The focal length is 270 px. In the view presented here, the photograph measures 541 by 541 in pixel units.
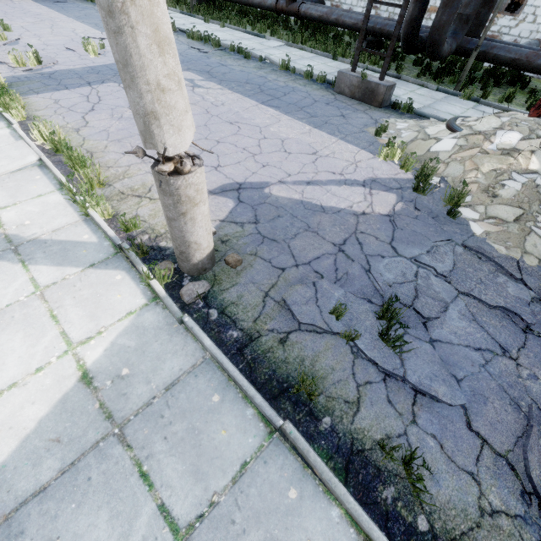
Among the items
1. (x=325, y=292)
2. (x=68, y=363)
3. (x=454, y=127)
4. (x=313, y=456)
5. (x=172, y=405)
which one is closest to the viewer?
(x=313, y=456)

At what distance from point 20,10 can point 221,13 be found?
10329mm

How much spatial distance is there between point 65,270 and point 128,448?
2377mm

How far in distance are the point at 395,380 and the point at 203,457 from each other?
2.00 m

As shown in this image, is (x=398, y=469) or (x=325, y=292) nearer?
(x=398, y=469)

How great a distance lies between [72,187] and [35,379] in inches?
123

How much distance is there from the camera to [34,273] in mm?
3393

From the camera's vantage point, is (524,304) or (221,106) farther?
(221,106)

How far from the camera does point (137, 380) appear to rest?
2654 mm

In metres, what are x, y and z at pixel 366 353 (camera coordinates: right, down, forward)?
(1.05, 0.91, 2.95)

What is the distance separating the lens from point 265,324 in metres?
3.16

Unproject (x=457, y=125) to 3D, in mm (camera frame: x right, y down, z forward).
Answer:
(4045, -3132, 5844)

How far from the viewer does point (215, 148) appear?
5852 mm

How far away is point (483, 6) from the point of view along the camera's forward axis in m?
10.2

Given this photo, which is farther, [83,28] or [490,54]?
[83,28]

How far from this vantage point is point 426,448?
8.05ft

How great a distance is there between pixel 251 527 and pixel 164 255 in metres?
3.04

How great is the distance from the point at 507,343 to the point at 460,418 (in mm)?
1276

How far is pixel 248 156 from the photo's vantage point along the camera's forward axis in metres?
5.71

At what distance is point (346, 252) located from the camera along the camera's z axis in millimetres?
4043

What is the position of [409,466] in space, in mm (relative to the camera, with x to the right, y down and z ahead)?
(1160, 1632, 2256)

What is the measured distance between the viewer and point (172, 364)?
109 inches

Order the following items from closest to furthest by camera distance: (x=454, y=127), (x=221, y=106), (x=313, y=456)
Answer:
(x=313, y=456) < (x=454, y=127) < (x=221, y=106)
